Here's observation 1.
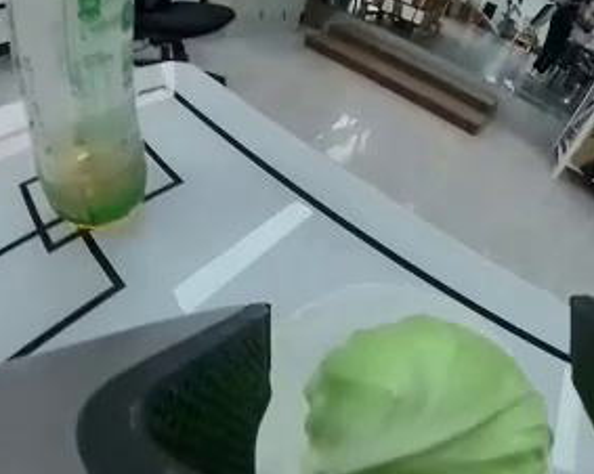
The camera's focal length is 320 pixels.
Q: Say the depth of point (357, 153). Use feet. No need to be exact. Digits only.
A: 6
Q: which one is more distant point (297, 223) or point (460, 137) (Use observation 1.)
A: point (460, 137)
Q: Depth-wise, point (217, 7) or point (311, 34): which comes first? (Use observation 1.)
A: point (217, 7)
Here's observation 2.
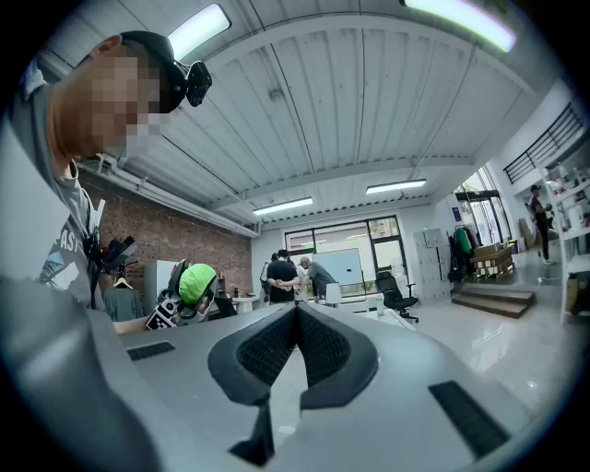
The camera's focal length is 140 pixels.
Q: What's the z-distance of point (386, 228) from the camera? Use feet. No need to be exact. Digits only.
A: 12
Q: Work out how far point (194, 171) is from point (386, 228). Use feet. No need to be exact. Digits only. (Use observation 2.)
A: 15
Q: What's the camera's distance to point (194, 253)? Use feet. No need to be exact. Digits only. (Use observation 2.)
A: 8
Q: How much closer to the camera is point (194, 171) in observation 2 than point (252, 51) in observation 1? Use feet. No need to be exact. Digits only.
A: 2
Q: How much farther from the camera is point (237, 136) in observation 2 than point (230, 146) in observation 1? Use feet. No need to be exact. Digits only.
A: 4
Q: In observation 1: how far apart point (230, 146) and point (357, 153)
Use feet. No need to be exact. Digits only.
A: 5
